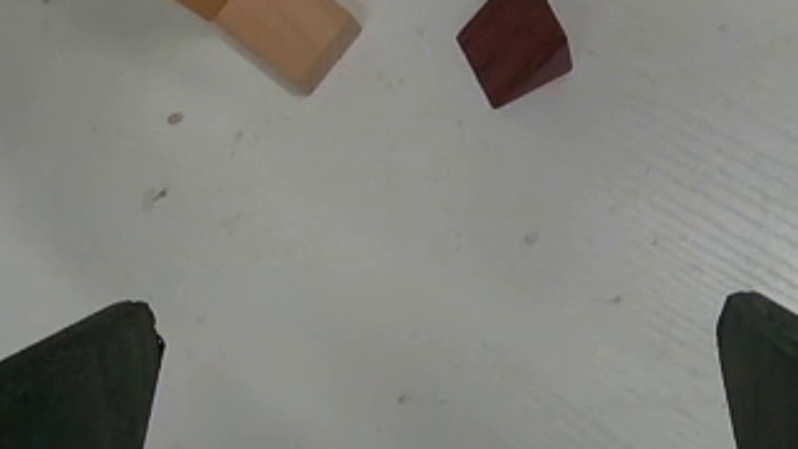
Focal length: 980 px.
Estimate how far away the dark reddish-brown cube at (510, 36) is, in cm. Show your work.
Physical size: about 3.1 cm
Opposite edges: (491, 1), (537, 86)
Size in the image = sqrt((537 - 491)^2 + (86 - 1)^2) = 97 px
Depth = focal length * physical size / size in the image = 980 * 3.1 / 97 = 31.3 cm
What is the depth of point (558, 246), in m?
0.306
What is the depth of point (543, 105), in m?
0.315
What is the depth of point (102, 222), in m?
0.333
